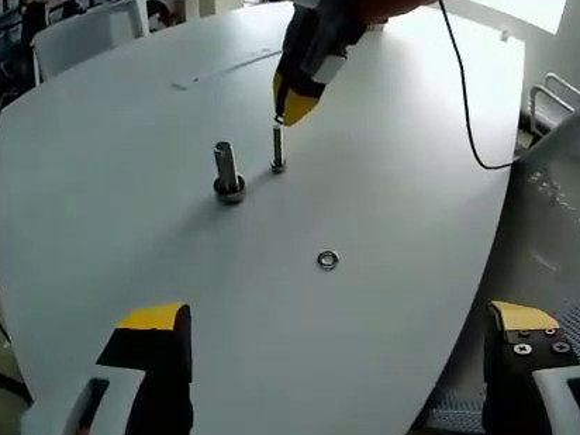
Report the depth value at the surface at (x=109, y=335). Report lengths in inches.

approximately 8 inches

Report the depth value at the surface at (x=428, y=203). Report lengths in inches.

approximately 12 inches

Report the depth value at the surface at (x=158, y=214). Report lengths in inches.

approximately 12 inches

Report the depth value at the surface at (x=261, y=334). Report lengths in inches.

approximately 9 inches

Report the depth value at the surface at (x=182, y=117). Report lengths in inches.

approximately 17 inches

Report the depth value at the surface at (x=213, y=276). Report lengths in inches.

approximately 10 inches

How far does the surface at (x=138, y=265) lie from the point of view of this shot? Report lengths in inches.

approximately 10 inches

Estimate the true distance between the surface at (x=213, y=276) and the surface at (x=428, y=203). Report lengths in inches.

approximately 10 inches

